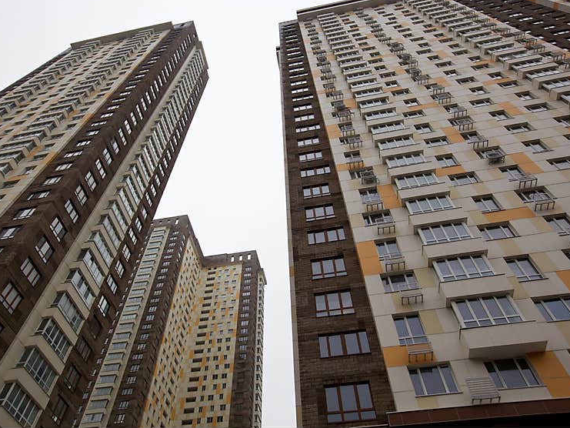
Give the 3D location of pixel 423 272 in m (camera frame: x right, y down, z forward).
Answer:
(8.27, 3.49, 25.89)

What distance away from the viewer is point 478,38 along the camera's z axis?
2076 inches

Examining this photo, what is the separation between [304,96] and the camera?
171 ft

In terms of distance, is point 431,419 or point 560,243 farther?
point 560,243

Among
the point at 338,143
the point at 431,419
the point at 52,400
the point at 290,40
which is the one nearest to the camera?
the point at 431,419

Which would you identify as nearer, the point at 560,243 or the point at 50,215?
the point at 560,243

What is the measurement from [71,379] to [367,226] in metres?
27.7

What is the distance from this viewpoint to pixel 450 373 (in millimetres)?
20911

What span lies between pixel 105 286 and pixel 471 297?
33952mm

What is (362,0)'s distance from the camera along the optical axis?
80.4 metres

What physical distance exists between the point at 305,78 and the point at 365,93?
42.9 ft

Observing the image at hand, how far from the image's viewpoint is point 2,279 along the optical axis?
30.9 metres

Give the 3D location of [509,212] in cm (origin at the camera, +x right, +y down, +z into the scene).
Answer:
(1448, -5, 2832)

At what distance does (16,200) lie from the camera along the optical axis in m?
39.8

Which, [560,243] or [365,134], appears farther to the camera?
[365,134]

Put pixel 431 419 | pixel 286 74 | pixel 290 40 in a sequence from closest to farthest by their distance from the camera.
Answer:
pixel 431 419
pixel 286 74
pixel 290 40

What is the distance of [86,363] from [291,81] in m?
40.7

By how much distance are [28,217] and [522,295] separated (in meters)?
38.0

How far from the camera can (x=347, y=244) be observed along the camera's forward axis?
31.2m

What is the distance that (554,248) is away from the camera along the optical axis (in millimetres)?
25364

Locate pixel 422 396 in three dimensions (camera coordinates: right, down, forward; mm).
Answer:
(6428, 8548, 20017)

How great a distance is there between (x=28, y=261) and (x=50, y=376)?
9333mm

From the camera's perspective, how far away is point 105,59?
259 feet
